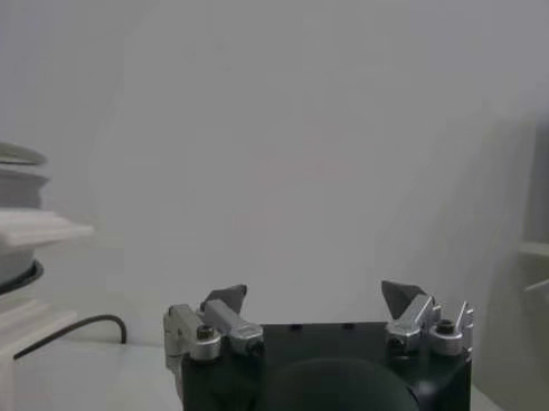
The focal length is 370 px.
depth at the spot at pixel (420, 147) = 0.57 m.
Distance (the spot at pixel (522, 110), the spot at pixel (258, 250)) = 0.49 m.
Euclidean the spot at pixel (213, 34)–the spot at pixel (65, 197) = 0.32 m.
